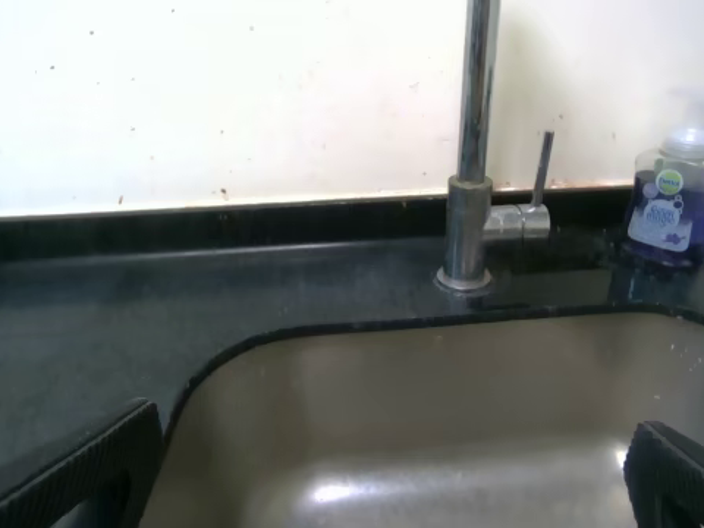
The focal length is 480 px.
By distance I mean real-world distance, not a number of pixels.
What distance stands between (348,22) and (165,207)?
26.1cm

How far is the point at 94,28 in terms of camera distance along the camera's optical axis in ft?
1.44

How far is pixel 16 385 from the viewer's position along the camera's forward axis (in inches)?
14.17

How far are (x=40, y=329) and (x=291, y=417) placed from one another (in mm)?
219

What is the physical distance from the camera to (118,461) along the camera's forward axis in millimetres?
85

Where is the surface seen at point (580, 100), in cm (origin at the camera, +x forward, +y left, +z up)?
(49.2, -24.3, 17.4)

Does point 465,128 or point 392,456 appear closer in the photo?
point 465,128

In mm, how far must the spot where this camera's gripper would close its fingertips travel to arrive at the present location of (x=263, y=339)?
310

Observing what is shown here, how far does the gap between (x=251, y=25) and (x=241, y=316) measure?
0.852 feet

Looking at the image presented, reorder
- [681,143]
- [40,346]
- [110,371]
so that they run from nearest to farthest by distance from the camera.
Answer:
[110,371]
[40,346]
[681,143]

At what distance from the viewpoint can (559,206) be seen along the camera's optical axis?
528 mm

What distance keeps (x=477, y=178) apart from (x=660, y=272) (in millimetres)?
226

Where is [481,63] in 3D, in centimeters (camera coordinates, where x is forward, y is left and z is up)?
(35.8, -9.9, 15.2)

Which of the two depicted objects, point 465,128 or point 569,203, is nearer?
point 465,128

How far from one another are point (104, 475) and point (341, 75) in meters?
0.44

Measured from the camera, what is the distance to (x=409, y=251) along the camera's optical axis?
1.666 feet

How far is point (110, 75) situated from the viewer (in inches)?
17.97

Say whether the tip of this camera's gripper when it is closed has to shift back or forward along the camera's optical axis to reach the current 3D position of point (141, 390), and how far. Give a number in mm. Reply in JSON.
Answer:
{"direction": "forward", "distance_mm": 249}

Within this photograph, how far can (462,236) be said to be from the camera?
1.381 ft

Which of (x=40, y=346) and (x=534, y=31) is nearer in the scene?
(x=40, y=346)

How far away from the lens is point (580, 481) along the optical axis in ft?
1.38

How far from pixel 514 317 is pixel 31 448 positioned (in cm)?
36.0

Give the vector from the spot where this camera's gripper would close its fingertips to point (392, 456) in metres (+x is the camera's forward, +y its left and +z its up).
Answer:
(0.353, -0.030, -0.147)

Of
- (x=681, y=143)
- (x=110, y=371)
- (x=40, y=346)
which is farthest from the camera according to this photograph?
(x=681, y=143)

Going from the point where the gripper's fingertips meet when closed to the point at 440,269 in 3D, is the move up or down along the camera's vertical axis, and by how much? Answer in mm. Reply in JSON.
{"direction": "up", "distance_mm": 31}

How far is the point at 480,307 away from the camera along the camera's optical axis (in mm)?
418

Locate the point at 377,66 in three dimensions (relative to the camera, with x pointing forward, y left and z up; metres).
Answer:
(0.462, -0.026, 0.190)
